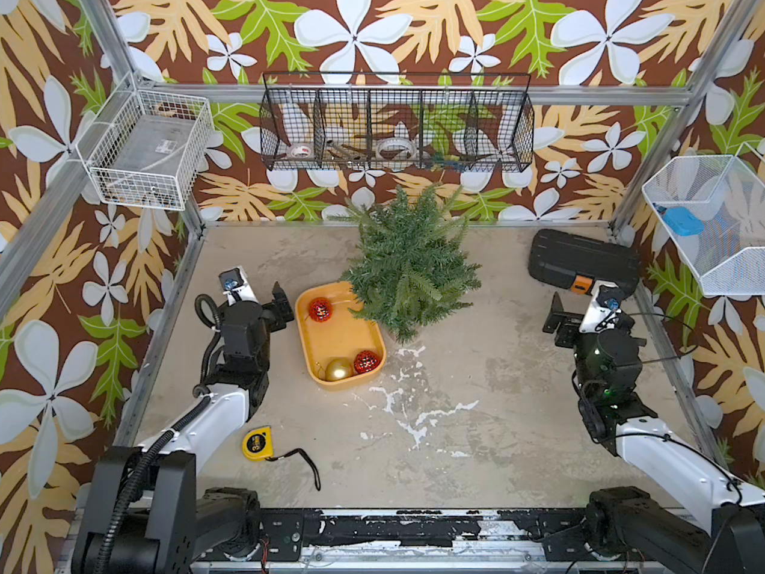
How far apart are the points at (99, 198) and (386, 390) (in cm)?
65.9
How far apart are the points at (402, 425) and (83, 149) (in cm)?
78.3
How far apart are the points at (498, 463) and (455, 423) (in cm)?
10.6
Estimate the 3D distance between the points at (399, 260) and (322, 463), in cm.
41.3
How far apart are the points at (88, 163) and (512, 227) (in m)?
0.99
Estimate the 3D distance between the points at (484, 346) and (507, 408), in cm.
14.3
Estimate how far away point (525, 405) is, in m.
0.91
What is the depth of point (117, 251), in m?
0.91
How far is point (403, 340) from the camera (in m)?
0.83
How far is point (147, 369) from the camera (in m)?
1.01
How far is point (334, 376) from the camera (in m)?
0.90
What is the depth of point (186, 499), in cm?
43.6
